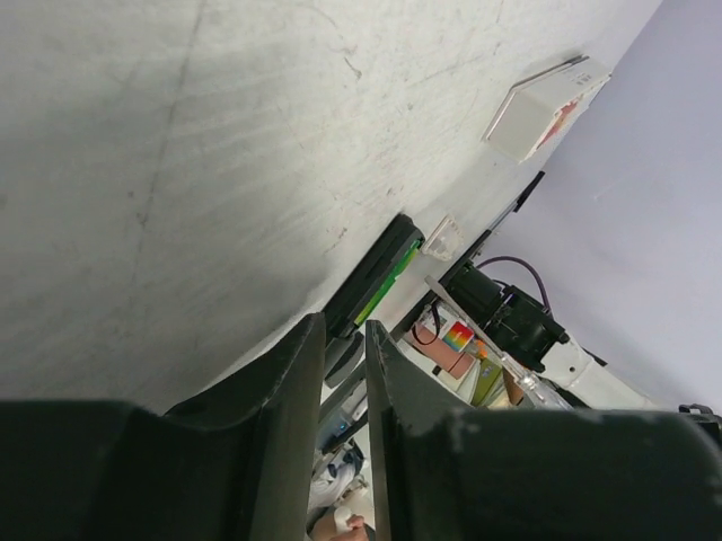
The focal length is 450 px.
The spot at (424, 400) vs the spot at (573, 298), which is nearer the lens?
The spot at (424, 400) is nearer.

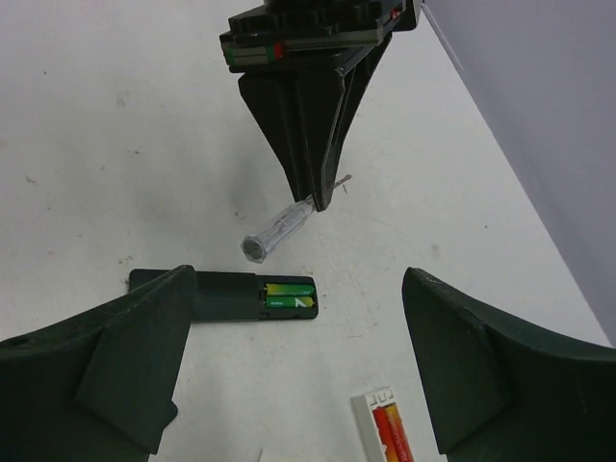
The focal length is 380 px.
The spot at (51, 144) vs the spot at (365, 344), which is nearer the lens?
The spot at (51, 144) is nearer.

